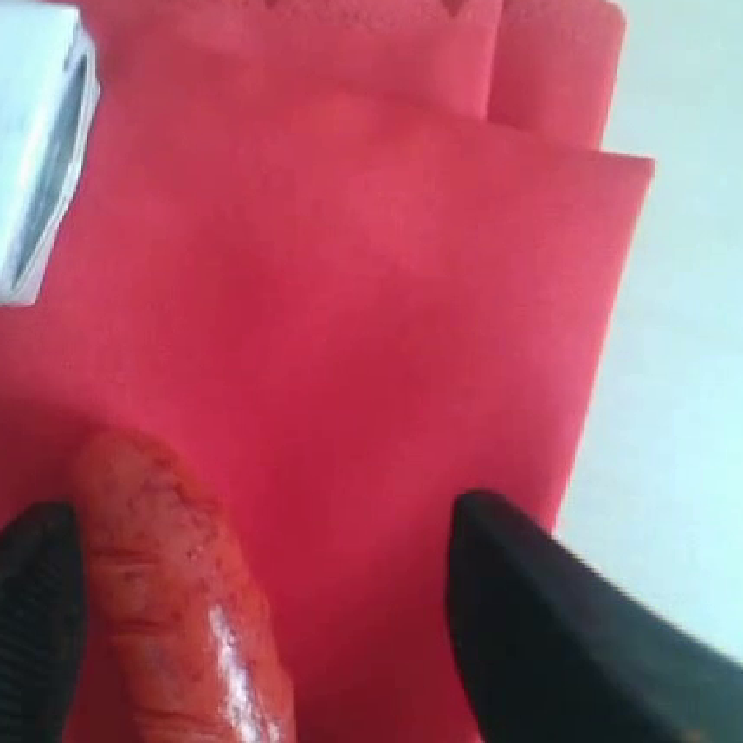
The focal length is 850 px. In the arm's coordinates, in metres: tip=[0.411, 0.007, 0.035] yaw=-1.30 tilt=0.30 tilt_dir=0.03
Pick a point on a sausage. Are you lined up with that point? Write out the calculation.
Sausage: at (179, 615)
Spot straight below the gripper: (240, 482)
Offset right in the picture: about -0.012 m
Offset up in the picture: about -0.017 m
Picture right, in the arm's axes = (cos(yaw), sin(yaw)) = (cos(-1.30), sin(-1.30)) = (0.267, -0.964)
Picture up, in the arm's axes = (-sin(yaw), cos(yaw)) = (0.964, 0.267)
Move = offset right * picture right + offset up * picture up = -0.012 * (0.267, -0.964) + (-0.017) * (0.964, 0.267) = (-0.020, 0.007) m
Target = tip + move = (0.411, 0.007) + (-0.020, 0.007) = (0.391, 0.014) m
Length of the move = sqrt((-0.020)^2 + 0.007^2) = 0.021 m
Lined up (within 0.02 m)? 0.021 >= 0.02, so no
